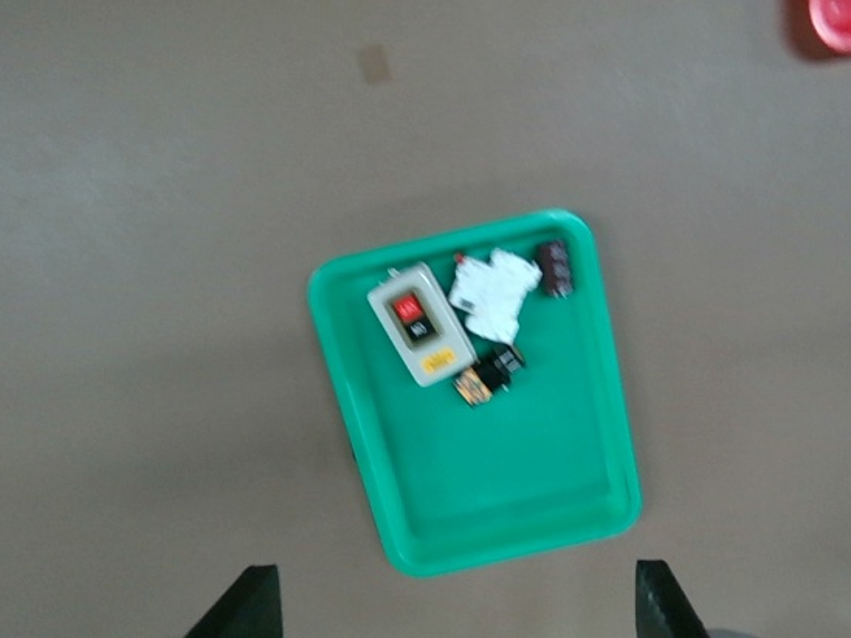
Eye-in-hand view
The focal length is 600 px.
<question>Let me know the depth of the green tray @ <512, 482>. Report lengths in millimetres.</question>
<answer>Close to 621 millimetres.</answer>
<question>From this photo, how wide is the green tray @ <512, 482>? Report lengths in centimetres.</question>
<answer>Just about 26.7 centimetres.</answer>
